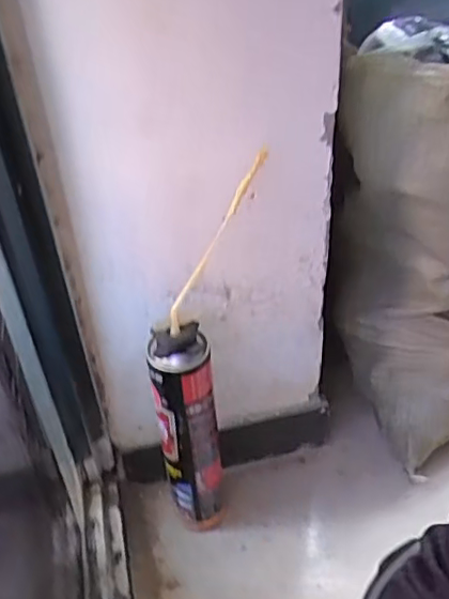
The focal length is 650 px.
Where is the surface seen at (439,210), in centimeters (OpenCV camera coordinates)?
(23.5, -9.7, 72.4)

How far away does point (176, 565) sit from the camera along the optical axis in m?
0.770

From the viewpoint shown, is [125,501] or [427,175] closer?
[427,175]

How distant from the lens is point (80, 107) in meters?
0.632

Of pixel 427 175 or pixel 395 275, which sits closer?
pixel 427 175

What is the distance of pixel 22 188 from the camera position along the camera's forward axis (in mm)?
548

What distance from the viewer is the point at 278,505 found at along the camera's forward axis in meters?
0.823

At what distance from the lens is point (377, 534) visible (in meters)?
0.787

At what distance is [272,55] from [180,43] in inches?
3.37

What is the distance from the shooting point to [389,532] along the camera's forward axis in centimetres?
78.7

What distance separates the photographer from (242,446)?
865 millimetres

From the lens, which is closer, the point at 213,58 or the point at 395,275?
the point at 213,58

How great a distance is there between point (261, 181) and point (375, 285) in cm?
28.2

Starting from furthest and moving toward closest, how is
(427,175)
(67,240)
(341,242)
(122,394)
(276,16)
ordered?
(341,242)
(122,394)
(427,175)
(67,240)
(276,16)

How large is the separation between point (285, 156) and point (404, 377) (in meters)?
0.366

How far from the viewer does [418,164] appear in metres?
0.690

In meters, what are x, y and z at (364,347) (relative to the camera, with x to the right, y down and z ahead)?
(0.189, 0.065, 0.887)

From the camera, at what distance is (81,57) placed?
57.2cm

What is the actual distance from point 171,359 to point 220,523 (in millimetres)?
286

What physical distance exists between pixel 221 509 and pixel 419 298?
1.175ft

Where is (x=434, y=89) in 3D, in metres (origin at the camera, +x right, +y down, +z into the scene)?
(0.196, -0.196, 0.626)

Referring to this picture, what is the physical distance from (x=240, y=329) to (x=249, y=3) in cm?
39.1

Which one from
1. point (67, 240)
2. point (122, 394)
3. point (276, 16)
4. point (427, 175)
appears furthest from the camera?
point (122, 394)
